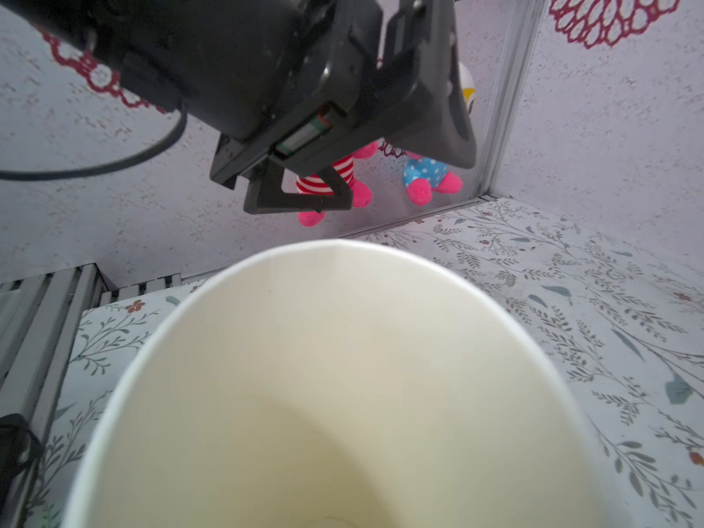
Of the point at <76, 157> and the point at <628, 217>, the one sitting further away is the point at <628, 217>.
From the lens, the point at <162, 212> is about 39 centimeters away.
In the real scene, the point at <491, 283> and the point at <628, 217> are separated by 31 centimeters, point to point.
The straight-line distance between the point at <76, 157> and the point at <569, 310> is 58 centimeters.
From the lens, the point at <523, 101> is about 58 centimeters away.
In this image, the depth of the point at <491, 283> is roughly 38 centimeters.
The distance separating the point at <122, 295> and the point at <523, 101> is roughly 74 centimeters.
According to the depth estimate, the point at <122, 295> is 35 centimeters from the camera.
